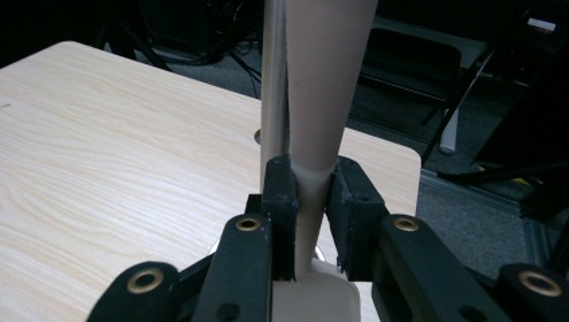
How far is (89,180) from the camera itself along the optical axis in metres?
0.418

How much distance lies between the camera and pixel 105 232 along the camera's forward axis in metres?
0.367

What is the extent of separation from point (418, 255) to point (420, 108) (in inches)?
69.40

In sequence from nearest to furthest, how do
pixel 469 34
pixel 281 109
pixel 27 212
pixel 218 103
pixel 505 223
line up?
pixel 281 109 < pixel 27 212 < pixel 218 103 < pixel 469 34 < pixel 505 223

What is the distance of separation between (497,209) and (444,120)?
1.487 ft

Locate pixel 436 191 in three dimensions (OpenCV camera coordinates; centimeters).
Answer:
(66.5, 12.8, 125.6)

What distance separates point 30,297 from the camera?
311mm

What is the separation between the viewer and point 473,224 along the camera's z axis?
3.788ft

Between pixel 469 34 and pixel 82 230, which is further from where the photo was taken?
pixel 469 34

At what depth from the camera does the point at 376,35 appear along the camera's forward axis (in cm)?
126.5

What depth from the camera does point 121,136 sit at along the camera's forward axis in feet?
1.581

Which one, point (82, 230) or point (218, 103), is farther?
point (218, 103)

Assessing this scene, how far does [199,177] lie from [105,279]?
172mm

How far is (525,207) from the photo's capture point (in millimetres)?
1208

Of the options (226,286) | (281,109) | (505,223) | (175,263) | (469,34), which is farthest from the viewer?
(505,223)

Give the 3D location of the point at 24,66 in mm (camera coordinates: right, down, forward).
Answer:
(-526, -194, 589)

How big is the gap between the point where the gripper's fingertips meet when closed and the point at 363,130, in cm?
141.8

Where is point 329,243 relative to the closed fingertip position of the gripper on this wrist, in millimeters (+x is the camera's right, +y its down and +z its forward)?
(51, 98, 266)

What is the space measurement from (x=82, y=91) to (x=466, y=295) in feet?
2.188

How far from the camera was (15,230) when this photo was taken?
36.0 centimetres

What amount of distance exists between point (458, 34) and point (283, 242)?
1.291m

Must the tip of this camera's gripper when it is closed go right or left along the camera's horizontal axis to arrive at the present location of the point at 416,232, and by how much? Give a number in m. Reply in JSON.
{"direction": "right", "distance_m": 0.023}

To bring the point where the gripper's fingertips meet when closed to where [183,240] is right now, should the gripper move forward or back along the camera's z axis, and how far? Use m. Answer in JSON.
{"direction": "forward", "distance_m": 0.255}

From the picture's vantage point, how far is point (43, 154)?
44.3 centimetres

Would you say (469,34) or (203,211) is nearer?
(203,211)

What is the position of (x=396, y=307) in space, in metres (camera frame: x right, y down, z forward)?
(0.027, 0.034, 0.068)

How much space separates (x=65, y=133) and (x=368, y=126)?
51.13 inches
